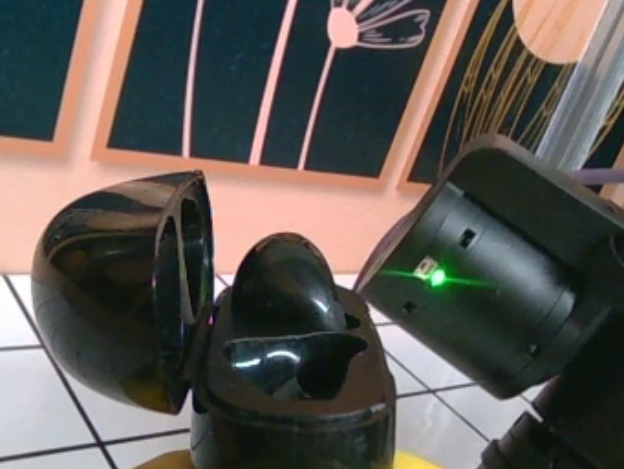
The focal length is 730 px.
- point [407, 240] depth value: 0.22 m.
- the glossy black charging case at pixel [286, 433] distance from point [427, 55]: 0.70 m.
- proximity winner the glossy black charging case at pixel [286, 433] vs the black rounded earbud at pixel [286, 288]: The glossy black charging case.
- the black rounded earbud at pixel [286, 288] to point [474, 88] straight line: 0.74 m.
